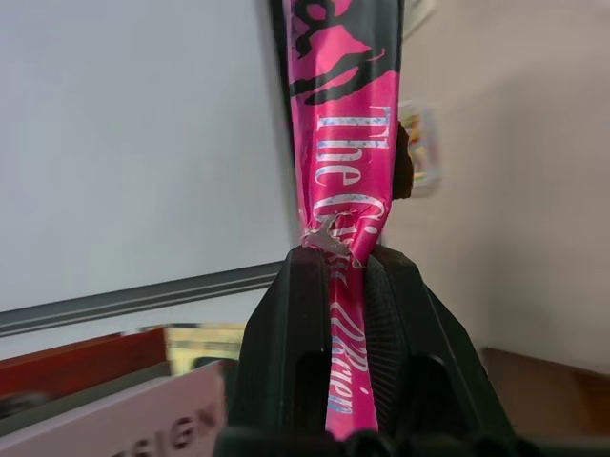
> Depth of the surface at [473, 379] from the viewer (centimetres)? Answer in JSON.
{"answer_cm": 6.1}
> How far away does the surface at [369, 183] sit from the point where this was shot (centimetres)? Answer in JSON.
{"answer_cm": 9.2}
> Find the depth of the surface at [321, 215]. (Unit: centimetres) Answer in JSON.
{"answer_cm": 9.4}
